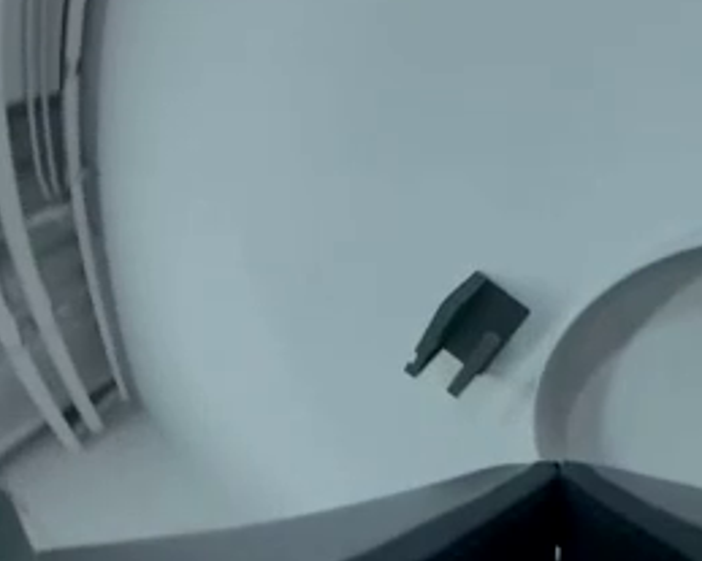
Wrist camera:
Depth of pixel column 299, row 508 from the viewer in m? Roughly is fine. 1.54 m.
From this vantage point, how far off is pixel column 592, row 88 in m? Roughly is fine. 0.35 m.
i need the depth for pixel column 210, row 399
Use m. Roughly is fine. 1.57 m.
Quick sanity check: pixel column 239, row 82 more than 1 m out from the camera? No.
camera to pixel column 342, row 478 distance pls
Use m. Roughly is fine. 1.14 m.
